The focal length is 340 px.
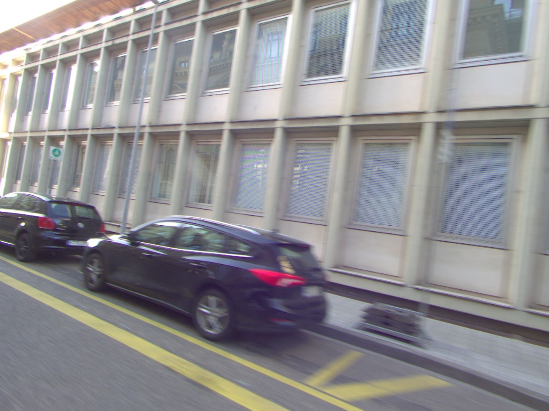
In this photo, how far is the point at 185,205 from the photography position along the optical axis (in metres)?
11.7

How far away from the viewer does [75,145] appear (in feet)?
52.8

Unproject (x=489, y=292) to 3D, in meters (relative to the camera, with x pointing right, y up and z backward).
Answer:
(4.32, -1.68, -6.81)

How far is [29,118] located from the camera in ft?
62.2

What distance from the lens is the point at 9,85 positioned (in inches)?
807

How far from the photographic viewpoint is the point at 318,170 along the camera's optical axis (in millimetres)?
9230

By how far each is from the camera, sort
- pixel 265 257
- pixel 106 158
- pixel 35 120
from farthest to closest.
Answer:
pixel 35 120
pixel 106 158
pixel 265 257

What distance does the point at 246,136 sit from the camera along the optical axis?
1065 cm

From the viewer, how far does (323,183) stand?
909 centimetres

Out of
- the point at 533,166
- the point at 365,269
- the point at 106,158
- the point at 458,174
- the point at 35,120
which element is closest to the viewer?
the point at 533,166

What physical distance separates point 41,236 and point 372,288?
7.17 m

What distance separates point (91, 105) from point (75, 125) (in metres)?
1.41

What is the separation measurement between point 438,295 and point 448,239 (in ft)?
3.94

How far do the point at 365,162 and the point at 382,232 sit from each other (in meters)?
1.75

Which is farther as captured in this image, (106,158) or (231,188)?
(106,158)

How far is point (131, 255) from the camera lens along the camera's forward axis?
523cm

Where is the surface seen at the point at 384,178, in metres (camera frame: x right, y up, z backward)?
(2.64, 0.63, -8.27)

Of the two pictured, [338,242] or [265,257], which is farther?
[338,242]

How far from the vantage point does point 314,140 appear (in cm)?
935

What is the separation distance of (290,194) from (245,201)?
1584 mm

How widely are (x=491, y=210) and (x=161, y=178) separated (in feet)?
35.6

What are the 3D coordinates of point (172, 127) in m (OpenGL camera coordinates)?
(-3.55, 2.61, -12.07)

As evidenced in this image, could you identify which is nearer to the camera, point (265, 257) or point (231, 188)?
point (265, 257)
